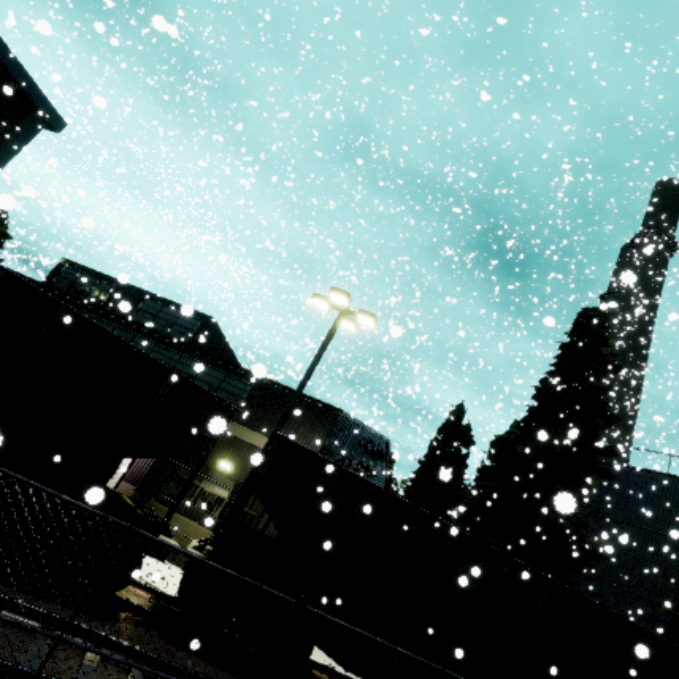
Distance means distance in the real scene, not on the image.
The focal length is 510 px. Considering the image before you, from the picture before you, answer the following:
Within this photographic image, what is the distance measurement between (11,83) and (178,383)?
24.1 meters

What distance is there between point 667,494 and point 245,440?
2108cm

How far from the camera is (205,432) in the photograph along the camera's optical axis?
35.9 feet

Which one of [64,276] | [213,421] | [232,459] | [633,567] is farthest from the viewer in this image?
[64,276]

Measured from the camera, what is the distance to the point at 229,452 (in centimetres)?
2093

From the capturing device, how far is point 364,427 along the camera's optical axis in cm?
2519

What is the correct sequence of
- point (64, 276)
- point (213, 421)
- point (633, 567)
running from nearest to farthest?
point (213, 421) < point (633, 567) < point (64, 276)

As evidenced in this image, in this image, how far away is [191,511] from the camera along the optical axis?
65.9 ft

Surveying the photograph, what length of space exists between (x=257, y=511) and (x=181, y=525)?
2.89 metres

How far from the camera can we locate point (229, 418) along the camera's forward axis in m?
11.2

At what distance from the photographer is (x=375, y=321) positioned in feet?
56.7

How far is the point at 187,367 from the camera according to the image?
76.3ft

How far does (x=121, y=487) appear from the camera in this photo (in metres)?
23.2

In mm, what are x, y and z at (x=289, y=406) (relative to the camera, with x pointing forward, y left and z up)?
(16362, 1527, -2167)

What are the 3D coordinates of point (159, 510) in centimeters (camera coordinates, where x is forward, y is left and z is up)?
(2034, 685, -661)

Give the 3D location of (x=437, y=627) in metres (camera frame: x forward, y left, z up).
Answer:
(11.07, -2.18, -6.34)

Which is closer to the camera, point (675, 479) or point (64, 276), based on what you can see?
point (675, 479)

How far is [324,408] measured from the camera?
2113 centimetres

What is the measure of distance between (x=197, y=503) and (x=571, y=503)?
1905 cm

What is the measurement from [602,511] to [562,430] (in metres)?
5.88

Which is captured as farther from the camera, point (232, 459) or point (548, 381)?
point (548, 381)

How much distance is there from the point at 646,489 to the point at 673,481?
4.43ft
